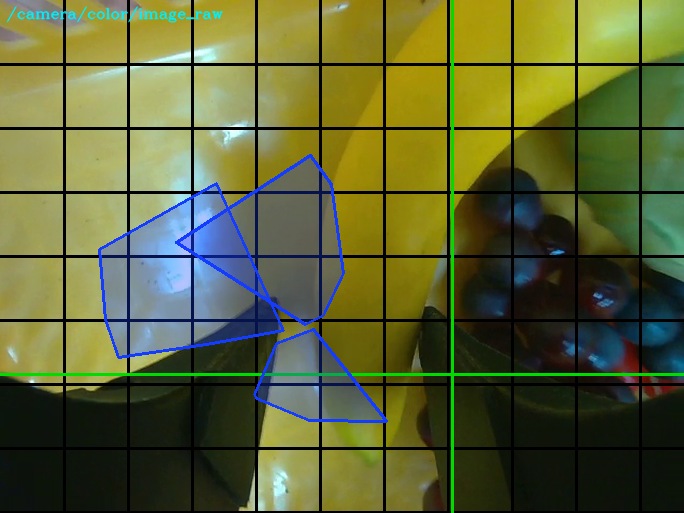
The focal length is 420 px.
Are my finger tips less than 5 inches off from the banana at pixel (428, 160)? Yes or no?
yes
